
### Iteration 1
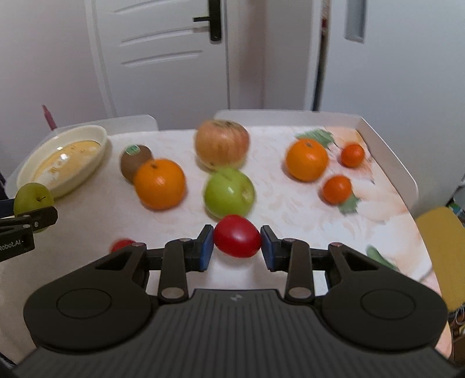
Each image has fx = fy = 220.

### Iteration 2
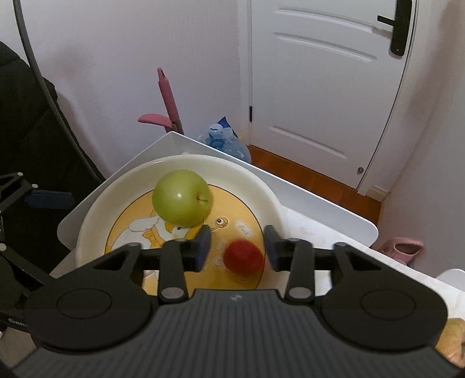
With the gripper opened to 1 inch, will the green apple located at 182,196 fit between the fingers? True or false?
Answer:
False.
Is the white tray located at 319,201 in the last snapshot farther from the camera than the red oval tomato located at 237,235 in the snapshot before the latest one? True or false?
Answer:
True.

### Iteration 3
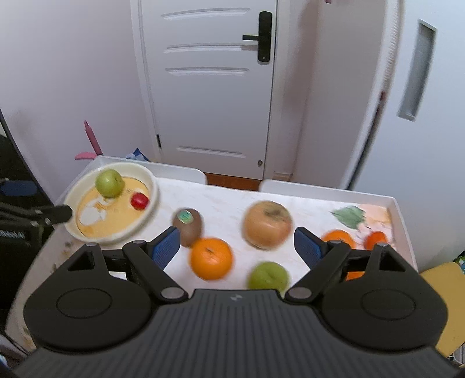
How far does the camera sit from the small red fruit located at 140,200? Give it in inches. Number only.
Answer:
13.8
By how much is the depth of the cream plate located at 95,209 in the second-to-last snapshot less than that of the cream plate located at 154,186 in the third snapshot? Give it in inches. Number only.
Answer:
7.1
